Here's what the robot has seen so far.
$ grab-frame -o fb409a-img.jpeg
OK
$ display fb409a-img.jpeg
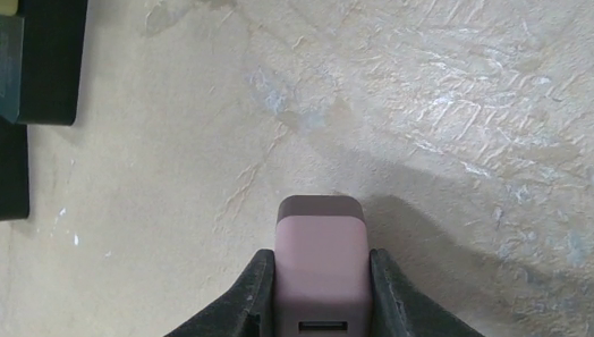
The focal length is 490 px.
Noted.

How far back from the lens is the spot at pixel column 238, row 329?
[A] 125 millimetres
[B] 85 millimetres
B
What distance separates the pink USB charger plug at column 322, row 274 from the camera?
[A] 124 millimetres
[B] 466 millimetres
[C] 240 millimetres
A
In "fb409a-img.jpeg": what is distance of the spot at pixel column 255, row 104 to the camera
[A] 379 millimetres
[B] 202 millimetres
B
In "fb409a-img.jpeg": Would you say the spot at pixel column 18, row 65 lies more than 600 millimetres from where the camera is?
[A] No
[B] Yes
A
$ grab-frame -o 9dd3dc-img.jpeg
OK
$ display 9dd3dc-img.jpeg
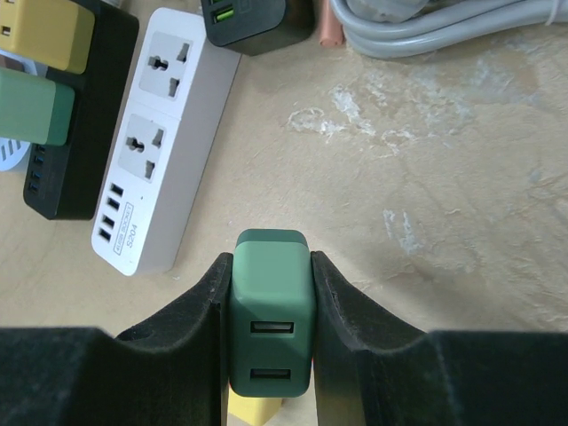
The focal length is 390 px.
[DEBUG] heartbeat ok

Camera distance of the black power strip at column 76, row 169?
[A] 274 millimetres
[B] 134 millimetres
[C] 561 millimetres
A
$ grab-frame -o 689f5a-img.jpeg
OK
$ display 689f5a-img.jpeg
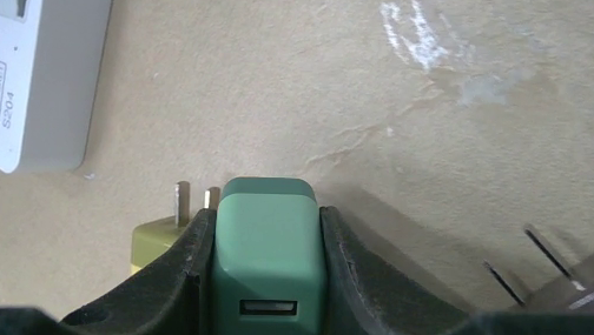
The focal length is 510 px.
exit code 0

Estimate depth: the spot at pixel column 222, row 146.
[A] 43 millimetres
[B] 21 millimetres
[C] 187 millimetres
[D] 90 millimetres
C
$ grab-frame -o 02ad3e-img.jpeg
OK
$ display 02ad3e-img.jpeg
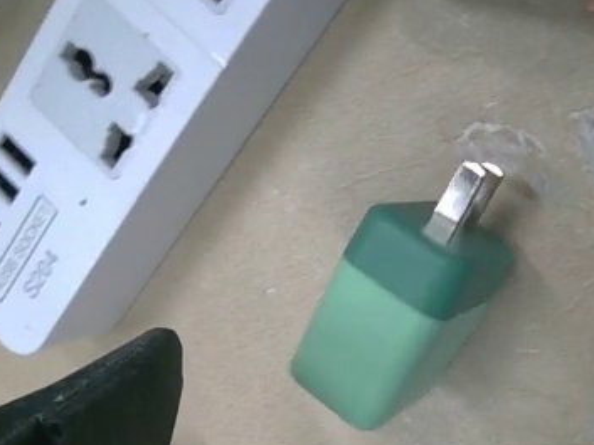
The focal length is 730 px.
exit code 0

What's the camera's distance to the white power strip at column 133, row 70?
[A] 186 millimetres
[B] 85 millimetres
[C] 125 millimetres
A
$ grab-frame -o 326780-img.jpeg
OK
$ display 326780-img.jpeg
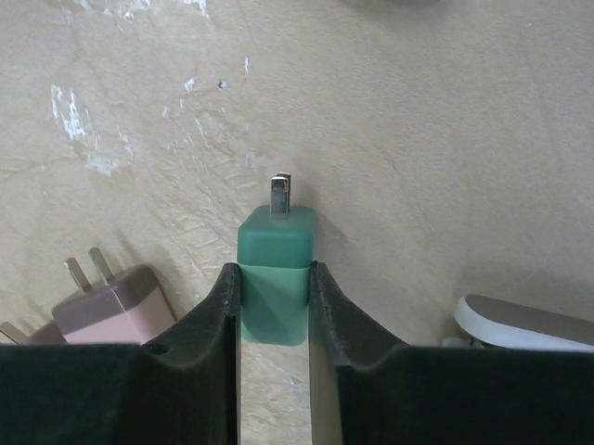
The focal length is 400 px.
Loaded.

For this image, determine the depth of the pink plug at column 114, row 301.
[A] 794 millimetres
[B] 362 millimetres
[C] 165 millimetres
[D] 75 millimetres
C
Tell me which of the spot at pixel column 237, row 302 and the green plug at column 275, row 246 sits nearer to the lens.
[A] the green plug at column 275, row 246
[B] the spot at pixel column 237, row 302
B
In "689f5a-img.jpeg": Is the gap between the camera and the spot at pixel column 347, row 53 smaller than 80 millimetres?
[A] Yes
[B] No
B
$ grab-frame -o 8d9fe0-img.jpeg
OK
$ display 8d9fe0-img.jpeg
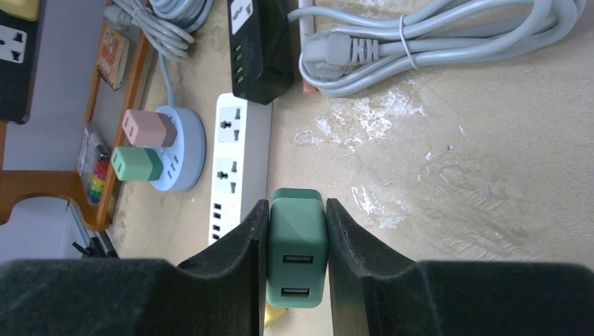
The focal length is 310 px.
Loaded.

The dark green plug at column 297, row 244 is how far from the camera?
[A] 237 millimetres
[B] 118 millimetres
B
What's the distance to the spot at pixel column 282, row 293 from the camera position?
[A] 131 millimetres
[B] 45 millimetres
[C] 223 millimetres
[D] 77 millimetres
A
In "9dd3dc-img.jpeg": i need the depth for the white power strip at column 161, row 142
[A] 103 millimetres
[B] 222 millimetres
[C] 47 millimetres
B
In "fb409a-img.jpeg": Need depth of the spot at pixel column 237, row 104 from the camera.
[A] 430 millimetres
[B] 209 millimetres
B
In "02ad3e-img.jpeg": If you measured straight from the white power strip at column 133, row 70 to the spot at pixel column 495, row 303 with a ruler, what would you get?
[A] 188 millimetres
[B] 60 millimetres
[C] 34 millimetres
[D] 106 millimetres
D
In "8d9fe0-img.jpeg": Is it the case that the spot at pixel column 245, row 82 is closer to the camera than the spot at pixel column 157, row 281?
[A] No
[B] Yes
A
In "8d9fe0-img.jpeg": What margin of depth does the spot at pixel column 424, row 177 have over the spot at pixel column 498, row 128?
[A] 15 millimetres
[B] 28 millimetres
B
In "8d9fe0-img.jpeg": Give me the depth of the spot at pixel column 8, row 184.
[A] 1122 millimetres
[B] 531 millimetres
B
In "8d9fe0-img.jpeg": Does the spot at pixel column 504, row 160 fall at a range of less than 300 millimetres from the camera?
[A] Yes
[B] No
A
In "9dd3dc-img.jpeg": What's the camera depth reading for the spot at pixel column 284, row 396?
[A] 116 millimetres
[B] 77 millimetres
A
